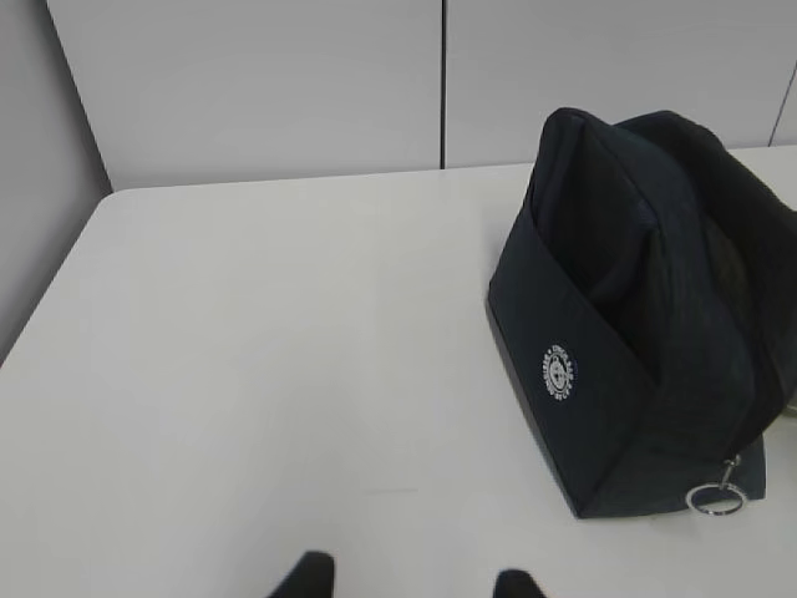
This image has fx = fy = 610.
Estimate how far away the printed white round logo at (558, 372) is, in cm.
37.7
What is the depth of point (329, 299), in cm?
53.1
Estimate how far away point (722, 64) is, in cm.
67.4
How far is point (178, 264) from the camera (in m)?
0.578
